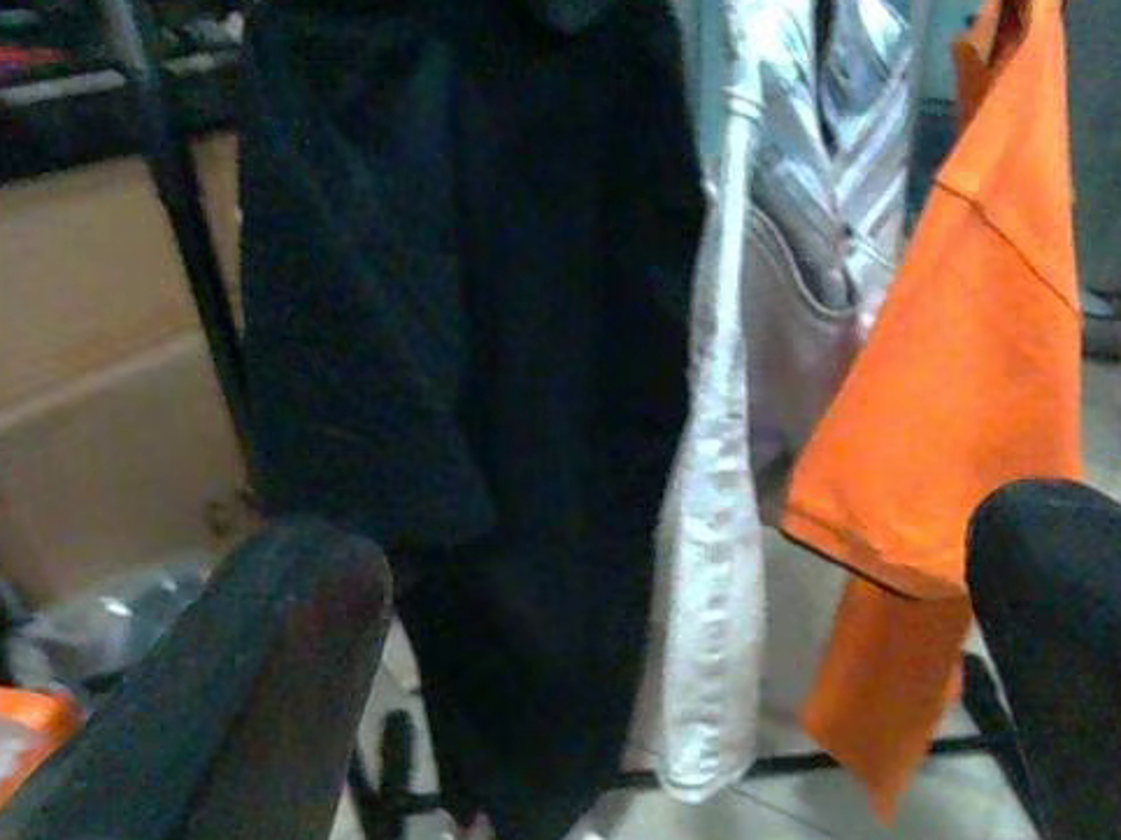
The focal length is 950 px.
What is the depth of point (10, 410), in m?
0.919
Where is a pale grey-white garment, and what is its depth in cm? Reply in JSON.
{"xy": [796, 268], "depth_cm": 53.2}
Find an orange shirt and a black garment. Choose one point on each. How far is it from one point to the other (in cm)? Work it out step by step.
Orange shirt: at (961, 396), depth ≈ 49.0 cm
Black garment: at (438, 366), depth ≈ 47.0 cm
Offset in the image plane ≈ 26.9 cm
Depth offset = 49.0 − 47.0 = 2.0 cm
Straight-line distance = √(offset in the image plane² + depth offset²) = √(26.9² + 2.0²) = 27.0 cm
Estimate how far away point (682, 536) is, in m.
0.521
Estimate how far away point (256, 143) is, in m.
0.405
